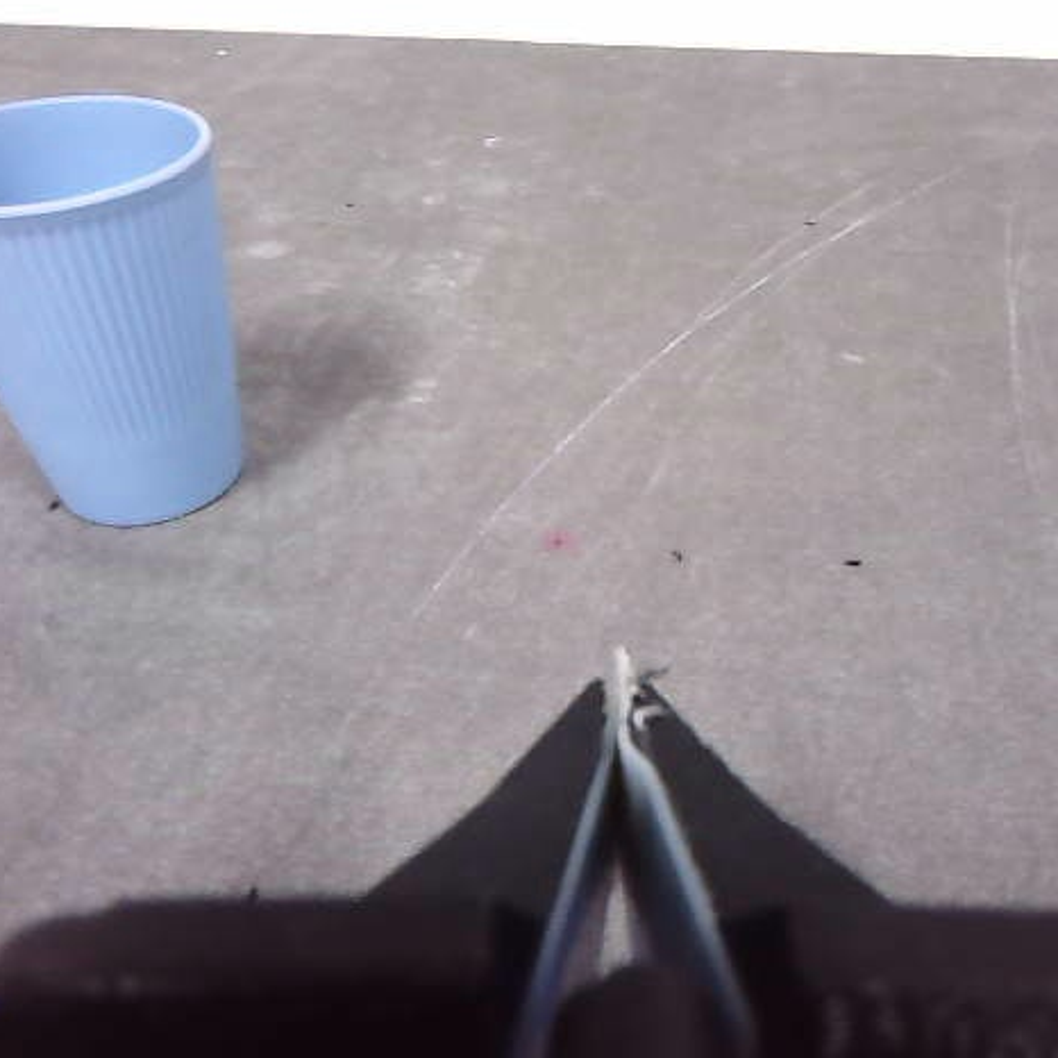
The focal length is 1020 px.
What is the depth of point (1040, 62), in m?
0.682
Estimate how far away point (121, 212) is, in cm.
24.1
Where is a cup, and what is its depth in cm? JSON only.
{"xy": [55, 219], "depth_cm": 23.5}
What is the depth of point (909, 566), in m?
0.303
